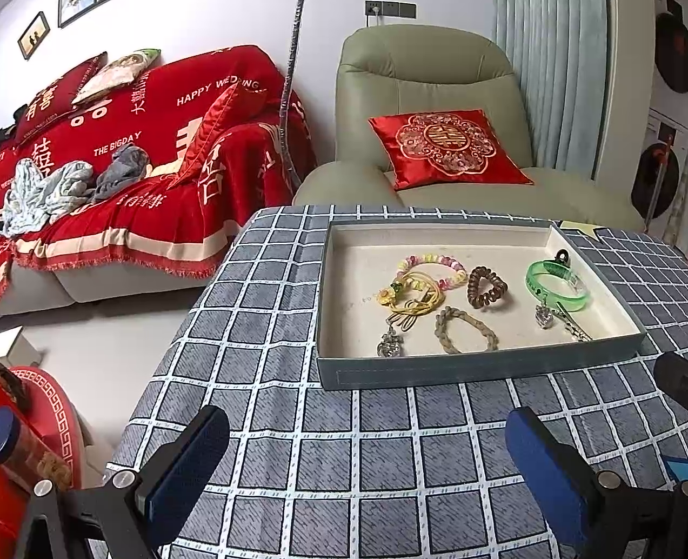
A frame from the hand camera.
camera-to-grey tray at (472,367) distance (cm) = 21.6
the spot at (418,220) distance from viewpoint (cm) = 38.3
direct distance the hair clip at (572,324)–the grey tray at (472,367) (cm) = 13.5
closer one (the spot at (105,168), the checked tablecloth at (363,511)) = checked tablecloth at (363,511)
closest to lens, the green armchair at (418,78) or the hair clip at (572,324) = hair clip
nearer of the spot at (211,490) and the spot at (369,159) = spot at (211,490)
